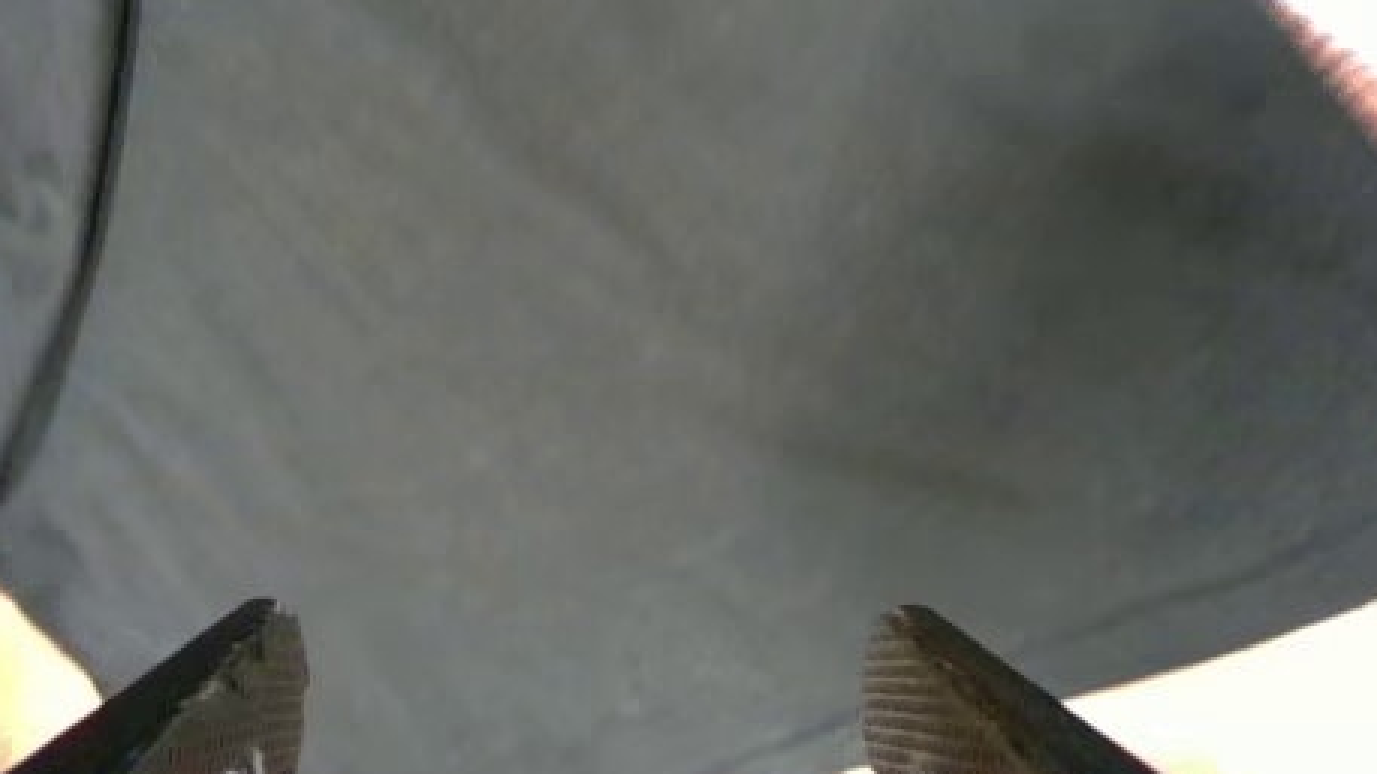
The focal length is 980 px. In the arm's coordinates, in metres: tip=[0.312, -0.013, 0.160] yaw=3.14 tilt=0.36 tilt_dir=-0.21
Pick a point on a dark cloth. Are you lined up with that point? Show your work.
Dark cloth: at (766, 251)
Spot straight below the gripper: (821, 216)
Gap right in the picture ≈ -0.013 m
Gap up in the picture ≈ -0.011 m
Picture right, in the arm's axes = (cos(yaw), sin(yaw)) = (cos(3.14), sin(3.14)) = (-1.000, 0.002)
Picture up, in the arm's axes = (-sin(yaw), cos(yaw)) = (-0.002, -1.000)
Move = gap right × picture right + gap up × picture up = -0.013 × (-1.000, 0.002) + (-0.011) × (-0.002, -1.000) = (0.013, 0.011) m
New position = tip + move = (0.312, -0.013) + (0.013, 0.011) = (0.325, -0.002) m
Distance to move = √(0.013² + 0.011²) = 0.017 m
Lined up (within 0.02 m)? 0.017 < 0.02, so yes
